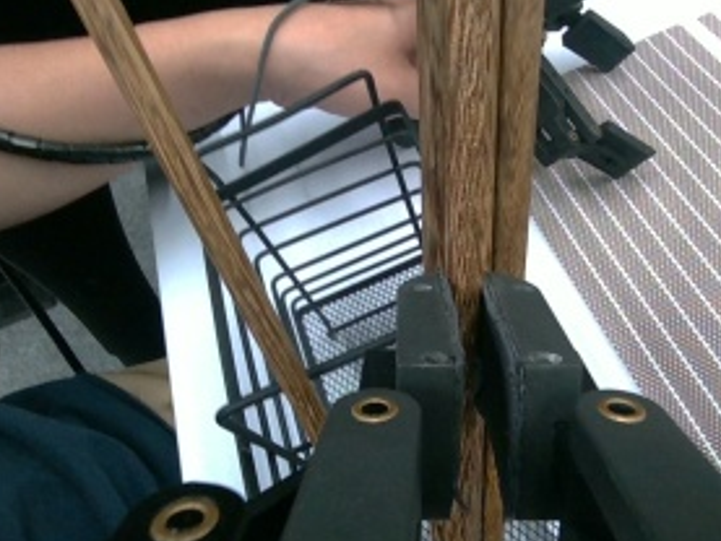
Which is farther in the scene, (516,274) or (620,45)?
(620,45)

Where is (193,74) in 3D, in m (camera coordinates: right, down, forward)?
(-0.081, -0.097, 0.292)

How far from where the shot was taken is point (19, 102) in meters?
0.296

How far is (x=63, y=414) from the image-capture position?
362 millimetres

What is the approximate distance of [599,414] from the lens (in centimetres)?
6.6

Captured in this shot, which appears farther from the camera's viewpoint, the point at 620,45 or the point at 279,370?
the point at 620,45

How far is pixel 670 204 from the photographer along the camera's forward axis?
0.948ft

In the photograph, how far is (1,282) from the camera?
1.368m

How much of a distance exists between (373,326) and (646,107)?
8.31 inches

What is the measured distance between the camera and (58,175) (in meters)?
0.319

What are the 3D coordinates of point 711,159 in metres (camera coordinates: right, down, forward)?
(0.194, -0.061, 0.295)

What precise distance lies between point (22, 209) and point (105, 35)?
0.273m

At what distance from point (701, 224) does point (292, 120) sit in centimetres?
27.1

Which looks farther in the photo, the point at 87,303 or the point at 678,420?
the point at 87,303

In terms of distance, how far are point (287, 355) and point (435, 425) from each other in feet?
0.166

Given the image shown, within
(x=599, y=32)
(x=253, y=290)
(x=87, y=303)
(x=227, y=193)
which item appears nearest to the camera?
(x=253, y=290)

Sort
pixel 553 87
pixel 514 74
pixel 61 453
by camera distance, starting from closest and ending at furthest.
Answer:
1. pixel 514 74
2. pixel 553 87
3. pixel 61 453

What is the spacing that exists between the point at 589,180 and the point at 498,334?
260 mm

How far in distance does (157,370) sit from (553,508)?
1.274 ft

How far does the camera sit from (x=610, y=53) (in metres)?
0.333

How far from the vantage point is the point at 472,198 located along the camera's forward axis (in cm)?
9.1

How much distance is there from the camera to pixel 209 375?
31.6cm

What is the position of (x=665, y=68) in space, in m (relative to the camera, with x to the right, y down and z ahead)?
(0.191, -0.126, 0.338)
